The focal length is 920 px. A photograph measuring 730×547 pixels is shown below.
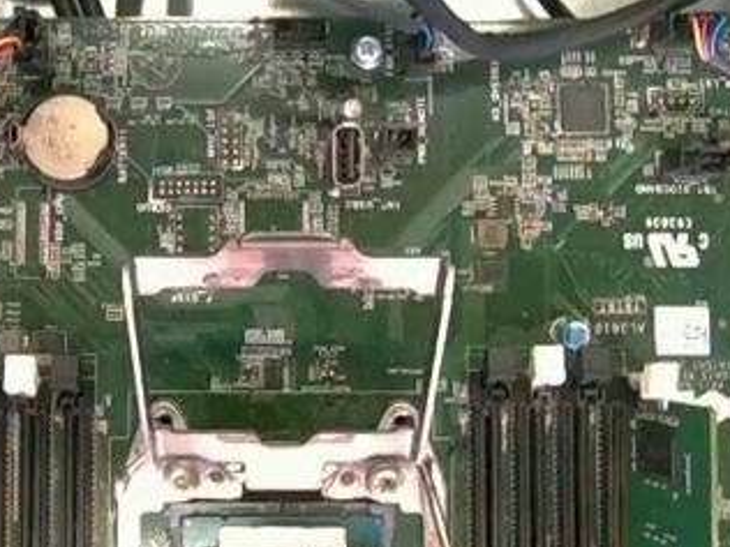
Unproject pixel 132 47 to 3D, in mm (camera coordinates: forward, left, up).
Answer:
(213, 55, 54)

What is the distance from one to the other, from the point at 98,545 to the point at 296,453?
5.1cm

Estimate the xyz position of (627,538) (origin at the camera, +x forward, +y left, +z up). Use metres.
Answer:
(0.214, -0.058, -0.059)

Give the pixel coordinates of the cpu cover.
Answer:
[287, 268]

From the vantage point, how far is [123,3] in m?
0.22

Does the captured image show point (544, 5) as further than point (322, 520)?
Yes

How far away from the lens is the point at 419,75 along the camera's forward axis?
0.22 m

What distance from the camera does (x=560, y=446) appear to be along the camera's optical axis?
21.8cm

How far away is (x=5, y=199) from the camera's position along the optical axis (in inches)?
8.20

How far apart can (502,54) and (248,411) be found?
0.10 meters

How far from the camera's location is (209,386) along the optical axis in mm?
212

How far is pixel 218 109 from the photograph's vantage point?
0.21 m

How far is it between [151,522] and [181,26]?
4.59 inches

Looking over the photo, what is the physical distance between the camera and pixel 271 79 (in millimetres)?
217

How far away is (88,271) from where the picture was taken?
210 mm

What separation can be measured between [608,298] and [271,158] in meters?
0.09

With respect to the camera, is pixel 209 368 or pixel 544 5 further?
pixel 544 5
